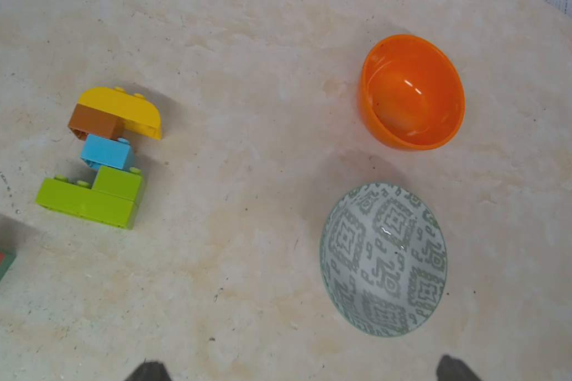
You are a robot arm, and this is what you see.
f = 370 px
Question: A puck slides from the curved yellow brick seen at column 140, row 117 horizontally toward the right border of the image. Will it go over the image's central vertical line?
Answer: Yes

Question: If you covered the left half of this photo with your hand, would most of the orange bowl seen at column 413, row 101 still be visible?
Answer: Yes

